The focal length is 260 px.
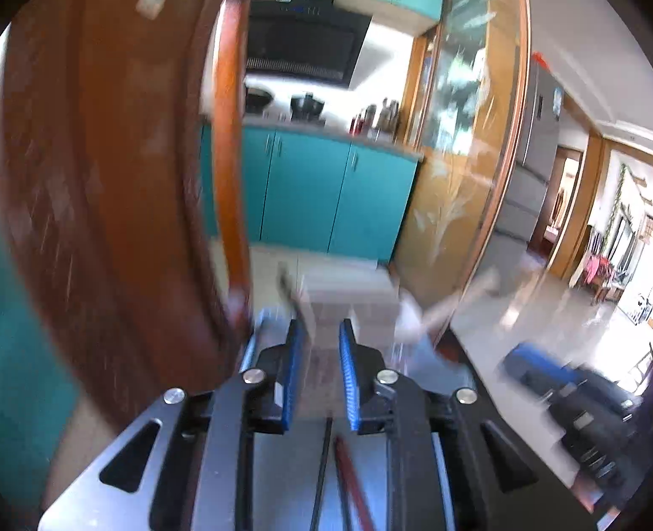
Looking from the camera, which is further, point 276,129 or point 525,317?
point 525,317

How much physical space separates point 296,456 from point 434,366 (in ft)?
0.89

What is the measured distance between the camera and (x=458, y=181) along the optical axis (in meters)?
1.07

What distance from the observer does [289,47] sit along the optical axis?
4.175 ft

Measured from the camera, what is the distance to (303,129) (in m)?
1.28

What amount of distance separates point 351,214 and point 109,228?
149.5cm

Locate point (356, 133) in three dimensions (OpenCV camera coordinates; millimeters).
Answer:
(221, -960, 1718)

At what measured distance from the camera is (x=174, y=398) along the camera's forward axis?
62mm

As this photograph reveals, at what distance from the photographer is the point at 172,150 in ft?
0.50

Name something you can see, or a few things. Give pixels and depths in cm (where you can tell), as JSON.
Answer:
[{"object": "black chopstick", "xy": [321, 474], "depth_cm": 23.6}, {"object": "white utensil basket", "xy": [351, 300], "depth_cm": 29.5}, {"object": "pale chopstick", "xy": [461, 297]}, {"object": "dark chopstick", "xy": [284, 277]}]

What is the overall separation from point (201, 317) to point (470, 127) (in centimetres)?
129.3

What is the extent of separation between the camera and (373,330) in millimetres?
299

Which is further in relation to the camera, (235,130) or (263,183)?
(263,183)

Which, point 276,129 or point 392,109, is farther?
point 392,109

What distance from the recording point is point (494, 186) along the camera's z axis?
823mm

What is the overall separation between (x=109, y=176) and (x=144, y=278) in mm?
69

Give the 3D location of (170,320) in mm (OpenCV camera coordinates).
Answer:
(-116, 41, 166)

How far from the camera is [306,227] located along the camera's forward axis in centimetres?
155.2
